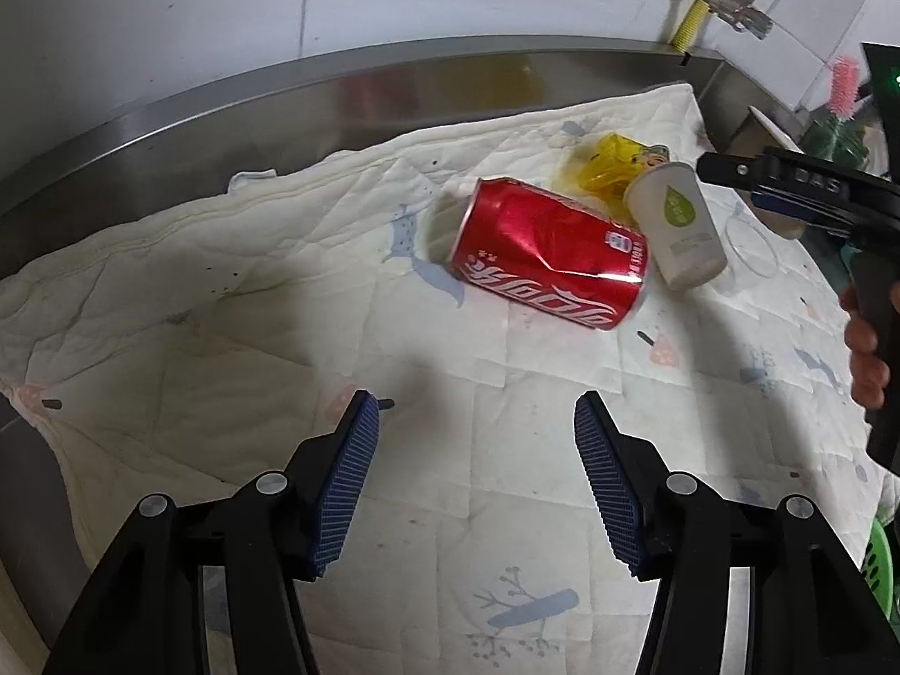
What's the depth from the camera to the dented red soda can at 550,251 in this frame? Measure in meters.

About 0.223 meters

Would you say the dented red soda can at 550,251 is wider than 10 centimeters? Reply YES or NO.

NO

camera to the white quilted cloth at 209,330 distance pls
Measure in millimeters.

About 185 millimeters

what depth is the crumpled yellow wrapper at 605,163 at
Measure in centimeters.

About 31.8 centimeters

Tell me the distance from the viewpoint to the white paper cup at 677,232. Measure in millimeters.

About 284 millimeters

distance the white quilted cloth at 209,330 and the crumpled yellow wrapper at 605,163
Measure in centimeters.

About 29.7 centimeters

